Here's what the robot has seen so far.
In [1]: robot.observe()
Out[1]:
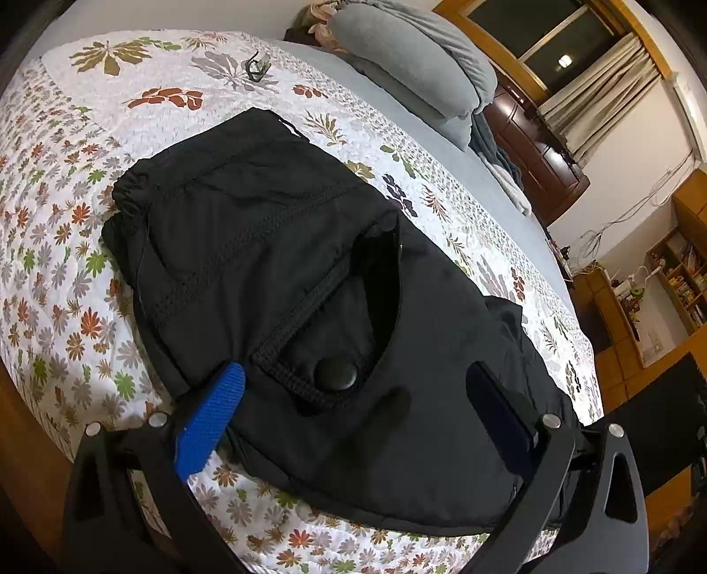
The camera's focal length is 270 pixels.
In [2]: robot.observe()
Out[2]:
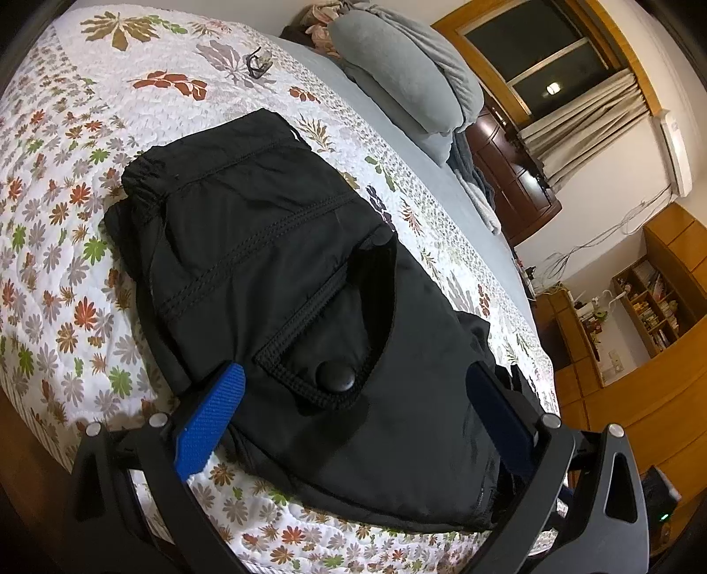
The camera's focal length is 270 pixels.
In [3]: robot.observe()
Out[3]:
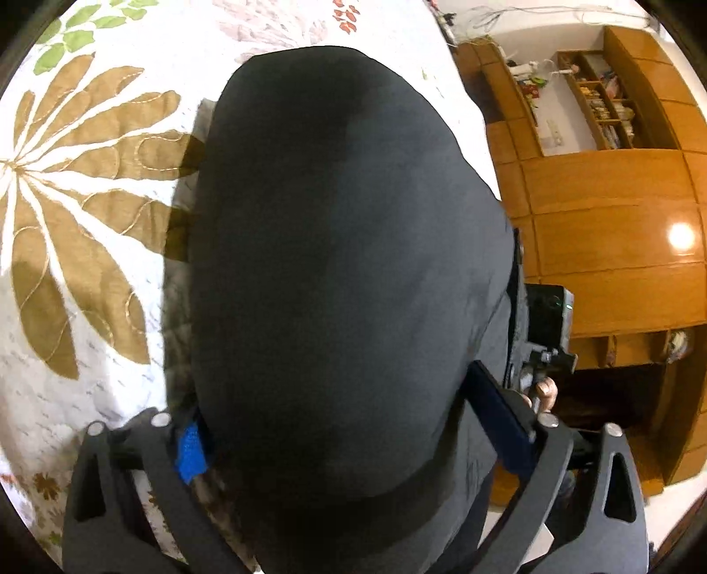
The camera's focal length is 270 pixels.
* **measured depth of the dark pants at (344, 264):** 0.068 m.
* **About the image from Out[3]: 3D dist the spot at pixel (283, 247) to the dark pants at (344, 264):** 0.016 m.
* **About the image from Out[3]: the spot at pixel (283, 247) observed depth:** 0.068 m.
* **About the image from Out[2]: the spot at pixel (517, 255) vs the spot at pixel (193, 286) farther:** The spot at pixel (517, 255).
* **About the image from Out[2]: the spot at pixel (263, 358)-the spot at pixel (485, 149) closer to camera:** The spot at pixel (263, 358).
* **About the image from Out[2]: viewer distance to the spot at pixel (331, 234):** 0.161 m.
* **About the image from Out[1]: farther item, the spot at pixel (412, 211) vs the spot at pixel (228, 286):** The spot at pixel (412, 211).
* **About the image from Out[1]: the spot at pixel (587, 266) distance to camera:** 1.879 m.
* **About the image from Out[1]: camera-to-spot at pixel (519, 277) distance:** 0.590 m.
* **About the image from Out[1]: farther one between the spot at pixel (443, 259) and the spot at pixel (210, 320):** The spot at pixel (443, 259).
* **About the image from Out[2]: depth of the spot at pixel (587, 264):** 1.982 m.
